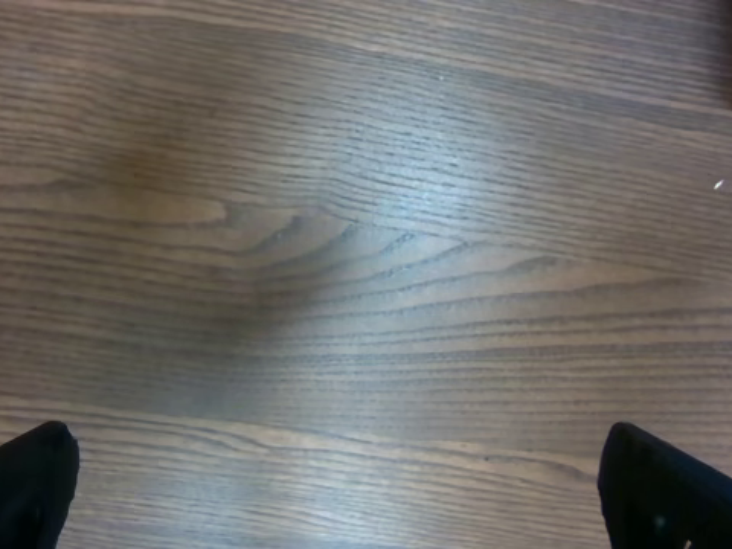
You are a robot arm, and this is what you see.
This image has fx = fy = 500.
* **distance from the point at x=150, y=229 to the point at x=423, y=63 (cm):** 16.7
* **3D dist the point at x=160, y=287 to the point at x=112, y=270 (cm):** 2.7
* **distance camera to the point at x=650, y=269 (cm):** 30.0
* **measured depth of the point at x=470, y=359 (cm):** 29.3
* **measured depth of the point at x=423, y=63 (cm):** 26.0
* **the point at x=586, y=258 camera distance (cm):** 29.3
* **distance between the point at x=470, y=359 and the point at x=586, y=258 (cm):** 8.8
